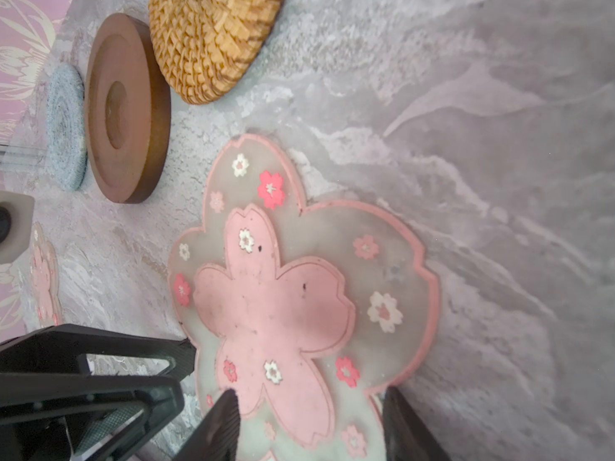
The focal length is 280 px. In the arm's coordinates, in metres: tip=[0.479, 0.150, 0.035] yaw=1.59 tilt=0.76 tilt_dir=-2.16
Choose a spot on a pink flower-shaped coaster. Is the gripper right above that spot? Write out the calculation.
Pink flower-shaped coaster: pixel (304, 289)
Spot straight below the gripper: (333, 382)
Error right in the picture ≈ -0.012 m
Error up in the picture ≈ 0.032 m
Picture right, in the arm's axes = (cos(yaw), sin(yaw)) = (cos(1.59), sin(1.59)) = (-0.019, 1.000)
Picture up, in the arm's axes = (-sin(yaw), cos(yaw)) = (-1.000, -0.019)
Move = error right × picture right + error up × picture up = -0.012 × (-0.019, 1.000) + 0.032 × (-1.000, -0.019) = (-0.032, -0.013) m
Target = tip + move = (0.479, 0.150) + (-0.032, -0.013) = (0.447, 0.137) m
Distance to move = √((-0.032)² + (-0.013)²) = 0.035 m
Lined up (within 0.02 m)? 0.035 ≥ 0.02, so no
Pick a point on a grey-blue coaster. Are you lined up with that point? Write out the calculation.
Grey-blue coaster: pixel (67, 154)
Spot straight below the gripper: (333, 382)
Error right in the picture ≈ -0.286 m
Error up in the picture ≈ 0.119 m
Picture right, in the arm's axes = (cos(yaw), sin(yaw)) = (cos(1.59), sin(1.59)) = (-0.019, 1.000)
Picture up, in the arm's axes = (-sin(yaw), cos(yaw)) = (-1.000, -0.019)
Move = error right × picture right + error up × picture up = -0.286 × (-0.019, 1.000) + 0.119 × (-1.000, -0.019) = (-0.114, -0.288) m
Target = tip + move = (0.479, 0.150) + (-0.114, -0.288) = (0.365, -0.138) m
Distance to move = √((-0.114)² + (-0.288)²) = 0.310 m
Lined up (within 0.02 m)? 0.310 ≥ 0.02, so no
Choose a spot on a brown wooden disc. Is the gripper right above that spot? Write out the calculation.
Brown wooden disc: pixel (126, 85)
Spot straight below the gripper: (333, 382)
Error right in the picture ≈ -0.148 m
Error up in the picture ≈ 0.140 m
Picture right, in the arm's axes = (cos(yaw), sin(yaw)) = (cos(1.59), sin(1.59)) = (-0.019, 1.000)
Picture up, in the arm's axes = (-sin(yaw), cos(yaw)) = (-1.000, -0.019)
Move = error right × picture right + error up × picture up = -0.148 × (-0.019, 1.000) + 0.140 × (-1.000, -0.019) = (-0.137, -0.151) m
Target = tip + move = (0.479, 0.150) + (-0.137, -0.151) = (0.342, -0.001) m
Distance to move = √((-0.137)² + (-0.151)²) = 0.204 m
Lined up (within 0.02 m)? 0.204 ≥ 0.02, so no
